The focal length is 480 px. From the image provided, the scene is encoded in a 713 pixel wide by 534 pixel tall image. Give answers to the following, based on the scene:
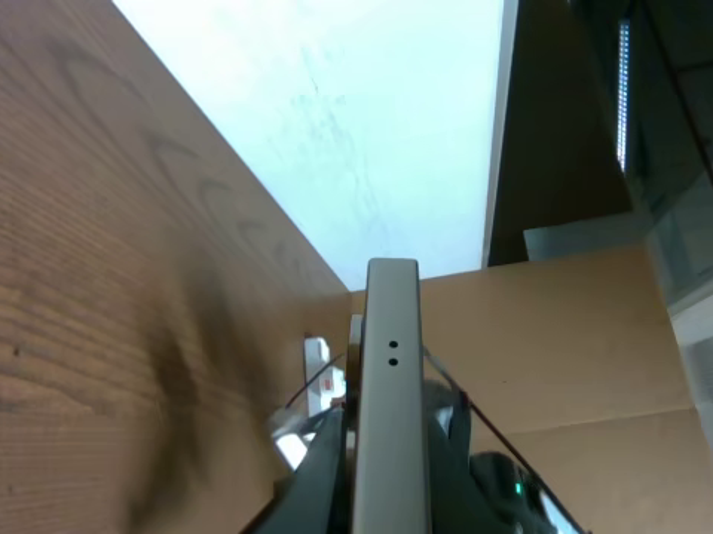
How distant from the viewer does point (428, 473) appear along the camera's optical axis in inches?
2.71

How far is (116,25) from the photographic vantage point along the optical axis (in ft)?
1.47

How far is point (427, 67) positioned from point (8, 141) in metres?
0.41

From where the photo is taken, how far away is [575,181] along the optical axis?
4.061 ft

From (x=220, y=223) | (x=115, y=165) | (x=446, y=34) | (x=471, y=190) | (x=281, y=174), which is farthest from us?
(x=471, y=190)

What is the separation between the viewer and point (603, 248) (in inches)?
46.08

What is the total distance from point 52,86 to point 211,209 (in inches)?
9.42

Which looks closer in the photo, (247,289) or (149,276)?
(149,276)

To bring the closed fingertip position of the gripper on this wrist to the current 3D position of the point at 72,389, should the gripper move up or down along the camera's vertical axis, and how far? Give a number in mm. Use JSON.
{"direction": "down", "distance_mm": 48}

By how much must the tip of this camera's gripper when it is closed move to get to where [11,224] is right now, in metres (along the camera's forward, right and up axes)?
(0.214, -0.216, 0.060)

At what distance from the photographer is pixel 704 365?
2.98 metres

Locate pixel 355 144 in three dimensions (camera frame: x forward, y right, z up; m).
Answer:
(0.686, 0.000, 0.173)

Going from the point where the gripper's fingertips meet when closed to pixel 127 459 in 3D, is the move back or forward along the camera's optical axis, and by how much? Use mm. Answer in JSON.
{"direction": "forward", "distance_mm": 281}

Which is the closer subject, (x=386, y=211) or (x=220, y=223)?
(x=220, y=223)

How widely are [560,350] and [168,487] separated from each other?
955 mm

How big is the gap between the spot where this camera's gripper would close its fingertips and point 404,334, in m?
0.02

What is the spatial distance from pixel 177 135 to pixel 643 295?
1.08 meters

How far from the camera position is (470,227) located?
3.277ft

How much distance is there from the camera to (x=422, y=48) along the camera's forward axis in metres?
0.52

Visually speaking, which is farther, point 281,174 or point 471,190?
point 471,190

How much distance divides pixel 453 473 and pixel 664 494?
47.40 inches

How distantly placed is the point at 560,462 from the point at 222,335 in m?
0.86

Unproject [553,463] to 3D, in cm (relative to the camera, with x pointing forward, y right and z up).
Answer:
(104.8, 44.3, -44.3)

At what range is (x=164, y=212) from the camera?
48.2 cm

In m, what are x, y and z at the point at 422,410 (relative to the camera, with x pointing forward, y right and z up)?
(0.082, 0.011, -0.024)

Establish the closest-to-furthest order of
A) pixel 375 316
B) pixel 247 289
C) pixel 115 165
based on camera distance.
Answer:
pixel 375 316, pixel 115 165, pixel 247 289

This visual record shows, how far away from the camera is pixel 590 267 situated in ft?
3.82
